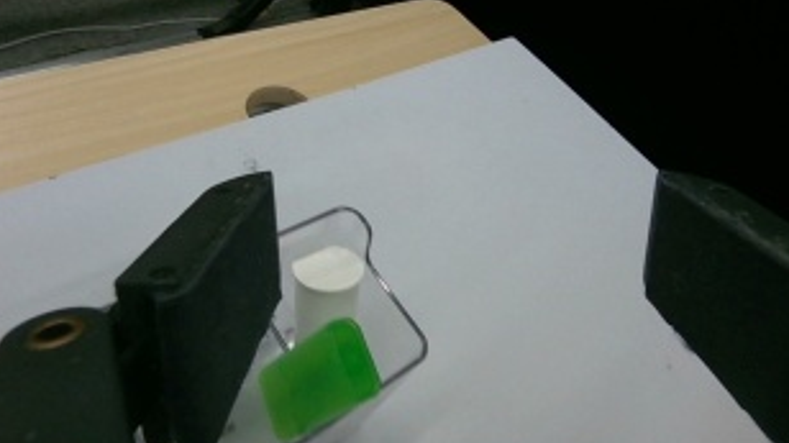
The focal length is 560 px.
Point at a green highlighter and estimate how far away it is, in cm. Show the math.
Position in the image: (318, 380)
Edge pixels: (298, 343), (335, 416)
Apparent size = √((335 - 298)² + (416 - 343)²) = 82 px
Physical size ≈ 2.3 cm
Depth = focal length · physical size / apparent size = 560 · 2.3 / 82 = 15.7 cm
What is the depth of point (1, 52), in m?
1.17
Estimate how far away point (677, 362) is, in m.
0.35
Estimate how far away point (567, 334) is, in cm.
33.3
